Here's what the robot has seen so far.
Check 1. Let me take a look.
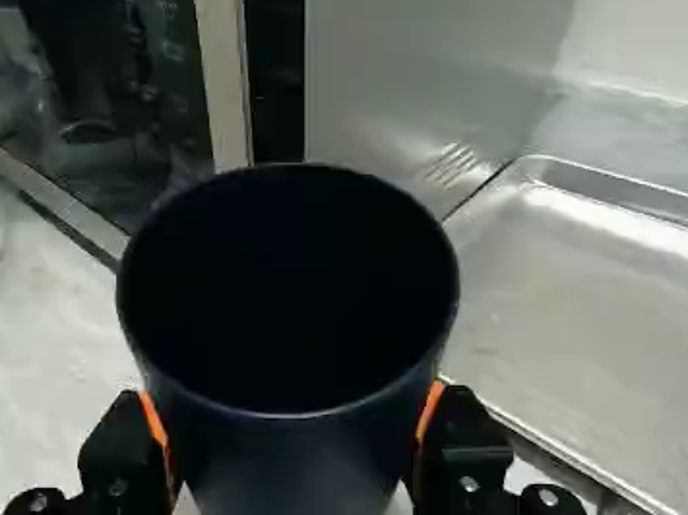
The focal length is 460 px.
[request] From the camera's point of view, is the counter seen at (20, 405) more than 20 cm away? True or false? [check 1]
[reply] true
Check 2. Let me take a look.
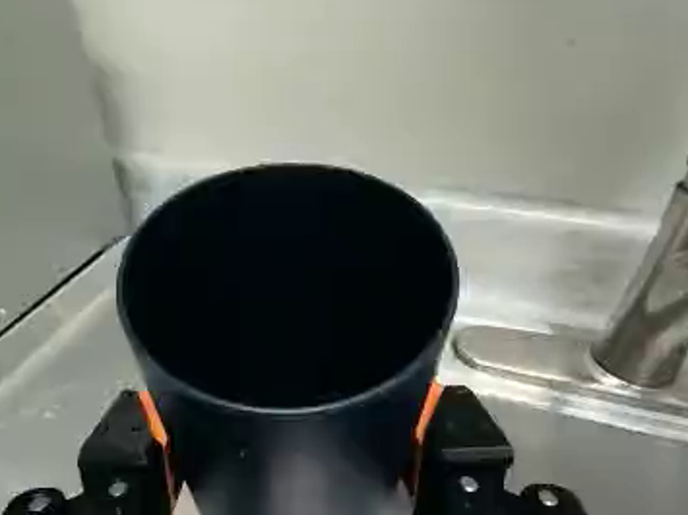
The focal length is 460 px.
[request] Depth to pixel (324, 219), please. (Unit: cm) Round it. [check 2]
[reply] 14 cm
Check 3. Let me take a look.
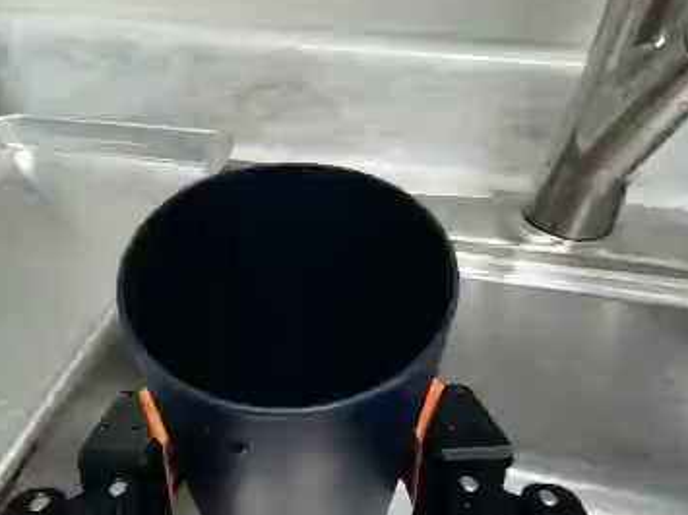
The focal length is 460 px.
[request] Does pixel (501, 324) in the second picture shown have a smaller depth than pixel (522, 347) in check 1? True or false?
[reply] false
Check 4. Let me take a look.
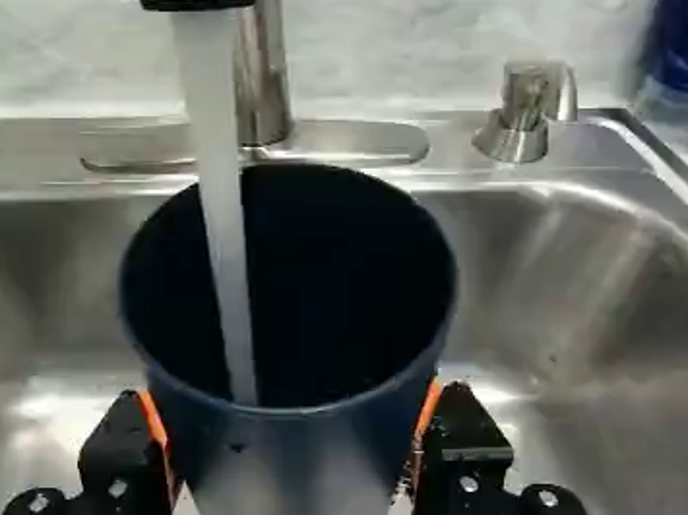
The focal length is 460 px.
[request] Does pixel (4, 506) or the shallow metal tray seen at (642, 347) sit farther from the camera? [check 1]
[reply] the shallow metal tray seen at (642, 347)
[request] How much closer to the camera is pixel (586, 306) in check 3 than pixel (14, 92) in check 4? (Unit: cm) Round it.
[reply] 5 cm
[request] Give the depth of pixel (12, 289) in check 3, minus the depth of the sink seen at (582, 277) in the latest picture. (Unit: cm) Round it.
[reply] -8 cm
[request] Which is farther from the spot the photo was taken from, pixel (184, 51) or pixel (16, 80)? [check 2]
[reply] pixel (184, 51)
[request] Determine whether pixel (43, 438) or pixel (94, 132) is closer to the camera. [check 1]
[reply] pixel (43, 438)
